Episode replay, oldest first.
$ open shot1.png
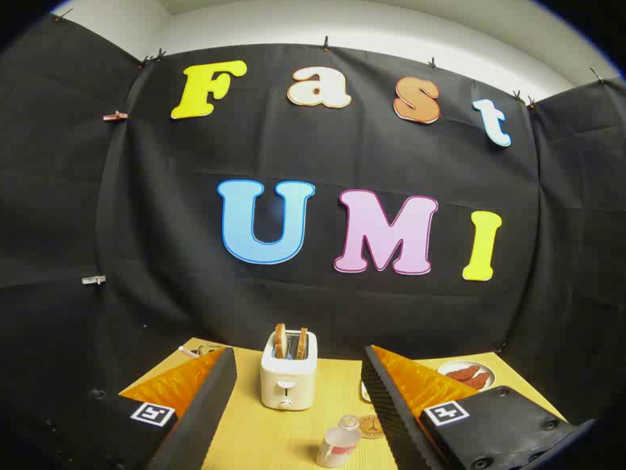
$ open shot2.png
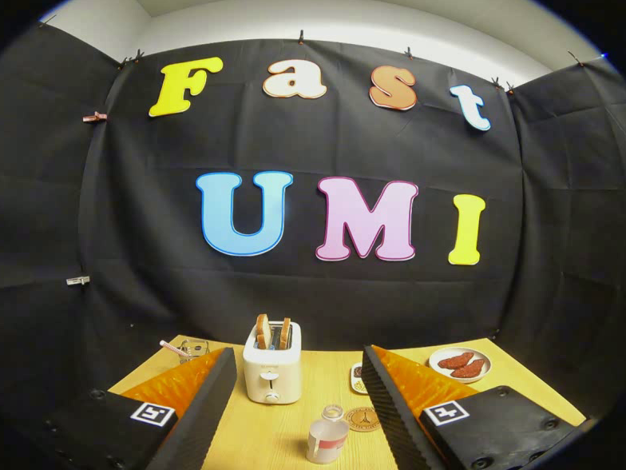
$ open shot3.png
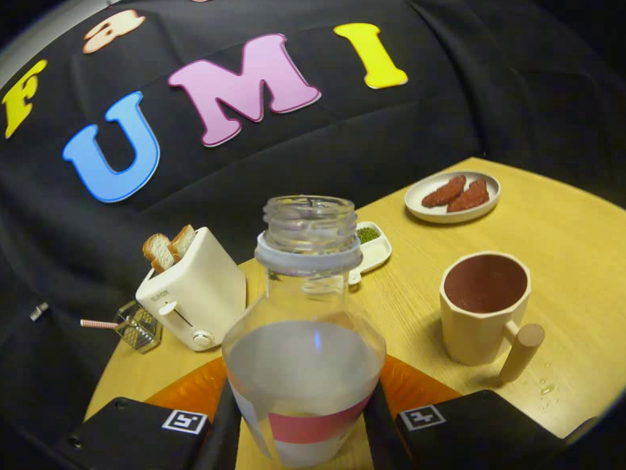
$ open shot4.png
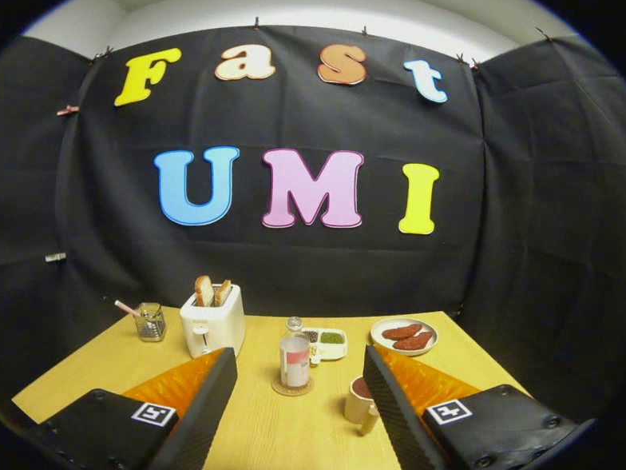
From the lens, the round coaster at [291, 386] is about 482 millimetres away.
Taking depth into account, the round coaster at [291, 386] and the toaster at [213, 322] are 247 millimetres apart.
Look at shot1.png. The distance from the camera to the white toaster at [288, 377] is 491 millimetres.
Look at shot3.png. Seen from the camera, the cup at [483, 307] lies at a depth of 231 millimetres.
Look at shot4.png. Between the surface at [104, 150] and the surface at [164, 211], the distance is 443 millimetres.
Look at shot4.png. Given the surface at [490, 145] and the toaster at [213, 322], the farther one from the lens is the surface at [490, 145].
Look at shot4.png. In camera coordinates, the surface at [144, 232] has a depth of 836 millimetres.
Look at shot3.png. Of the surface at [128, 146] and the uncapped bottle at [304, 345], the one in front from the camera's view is the uncapped bottle at [304, 345].
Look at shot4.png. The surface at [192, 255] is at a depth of 884 millimetres.
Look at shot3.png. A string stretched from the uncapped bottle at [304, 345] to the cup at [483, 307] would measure 247 millimetres.
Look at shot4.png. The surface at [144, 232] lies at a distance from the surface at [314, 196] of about 656 millimetres.
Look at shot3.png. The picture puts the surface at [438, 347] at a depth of 245 millimetres.
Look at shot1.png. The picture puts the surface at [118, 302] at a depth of 830 millimetres.
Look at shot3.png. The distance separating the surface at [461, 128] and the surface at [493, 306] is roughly 847 millimetres.
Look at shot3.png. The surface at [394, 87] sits 676 millimetres from the camera.
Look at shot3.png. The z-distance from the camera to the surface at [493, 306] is 222 millimetres.
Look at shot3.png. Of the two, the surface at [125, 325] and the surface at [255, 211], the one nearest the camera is the surface at [125, 325].
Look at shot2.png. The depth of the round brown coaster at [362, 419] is 444 millimetres.
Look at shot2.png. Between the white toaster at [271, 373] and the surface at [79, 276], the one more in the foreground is the white toaster at [271, 373].
